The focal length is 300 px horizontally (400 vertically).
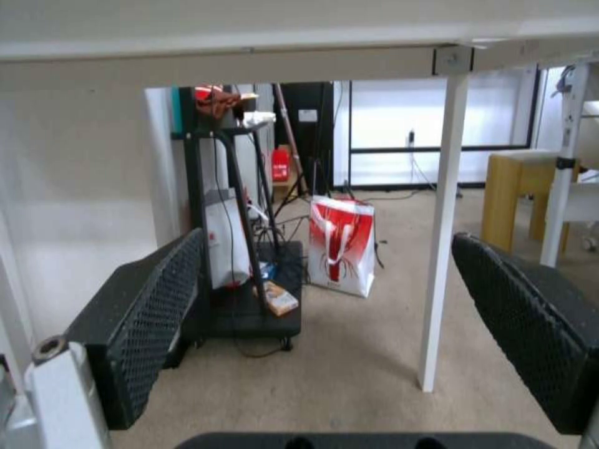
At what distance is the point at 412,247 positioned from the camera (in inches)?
72.22

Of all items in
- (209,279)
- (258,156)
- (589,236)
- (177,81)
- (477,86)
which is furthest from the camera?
(477,86)

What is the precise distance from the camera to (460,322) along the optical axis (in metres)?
1.200

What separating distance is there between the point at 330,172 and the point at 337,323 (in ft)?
6.088

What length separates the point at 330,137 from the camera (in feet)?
9.391

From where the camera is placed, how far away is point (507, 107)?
2.822 meters

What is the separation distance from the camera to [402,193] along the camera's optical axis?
9.691ft

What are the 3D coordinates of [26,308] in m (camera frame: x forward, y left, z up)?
(0.971, 0.878, -0.193)

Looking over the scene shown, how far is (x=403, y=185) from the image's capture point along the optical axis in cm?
302.3

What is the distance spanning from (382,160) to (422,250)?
1.315m

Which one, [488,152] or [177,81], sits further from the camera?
[488,152]

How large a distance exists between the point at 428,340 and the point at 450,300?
1.812 feet

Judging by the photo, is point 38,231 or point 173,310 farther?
point 38,231

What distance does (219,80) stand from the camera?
27.59 inches

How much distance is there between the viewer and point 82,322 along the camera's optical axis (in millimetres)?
72

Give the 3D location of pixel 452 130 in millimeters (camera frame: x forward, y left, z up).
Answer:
(713, -362, 175)

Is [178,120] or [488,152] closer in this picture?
[178,120]

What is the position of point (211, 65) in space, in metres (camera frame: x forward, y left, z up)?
(0.690, 0.202, 0.279)

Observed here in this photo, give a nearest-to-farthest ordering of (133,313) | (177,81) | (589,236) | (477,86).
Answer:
1. (133,313)
2. (177,81)
3. (589,236)
4. (477,86)

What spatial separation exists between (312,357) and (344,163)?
2.102m

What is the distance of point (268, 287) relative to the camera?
1239 millimetres

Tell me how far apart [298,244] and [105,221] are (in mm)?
950

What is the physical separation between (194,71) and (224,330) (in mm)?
655
